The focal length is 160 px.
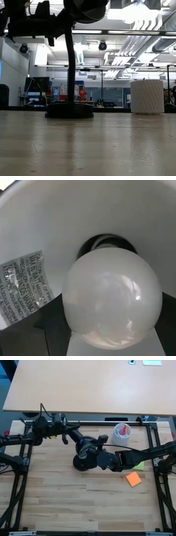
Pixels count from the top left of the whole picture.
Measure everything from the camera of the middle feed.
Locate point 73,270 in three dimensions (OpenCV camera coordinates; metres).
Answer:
(-0.007, 0.001, 0.081)

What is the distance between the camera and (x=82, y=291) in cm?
7.5

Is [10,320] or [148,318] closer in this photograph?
[148,318]

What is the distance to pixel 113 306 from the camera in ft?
0.238

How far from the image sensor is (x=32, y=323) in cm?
6.2

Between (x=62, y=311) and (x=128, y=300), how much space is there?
3.2 centimetres

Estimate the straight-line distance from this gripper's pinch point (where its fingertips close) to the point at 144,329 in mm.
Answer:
38

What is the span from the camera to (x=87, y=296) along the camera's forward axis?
7.5cm

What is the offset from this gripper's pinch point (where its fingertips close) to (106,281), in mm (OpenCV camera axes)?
(-9, -13, -35)

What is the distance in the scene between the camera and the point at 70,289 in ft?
0.259

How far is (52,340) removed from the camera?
0.066 meters

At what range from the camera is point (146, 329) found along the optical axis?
7.4 cm

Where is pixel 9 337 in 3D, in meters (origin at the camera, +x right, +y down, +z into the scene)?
(-0.019, 0.017, 0.040)

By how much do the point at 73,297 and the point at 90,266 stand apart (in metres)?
0.017

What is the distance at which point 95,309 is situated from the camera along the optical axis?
0.074 m

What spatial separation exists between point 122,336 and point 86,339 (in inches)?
0.72

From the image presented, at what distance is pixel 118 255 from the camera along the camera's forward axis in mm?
77

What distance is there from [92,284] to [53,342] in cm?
3.0

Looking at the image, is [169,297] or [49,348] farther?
[169,297]

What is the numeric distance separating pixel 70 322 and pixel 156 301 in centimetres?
4.3

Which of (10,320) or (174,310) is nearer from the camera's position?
(174,310)

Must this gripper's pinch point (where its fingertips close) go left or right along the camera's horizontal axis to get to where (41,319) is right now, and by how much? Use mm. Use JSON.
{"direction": "left", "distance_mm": 36}

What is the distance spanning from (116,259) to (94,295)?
0.020 m

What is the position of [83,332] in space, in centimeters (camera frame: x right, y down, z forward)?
(-0.2, 3.2, 7.8)
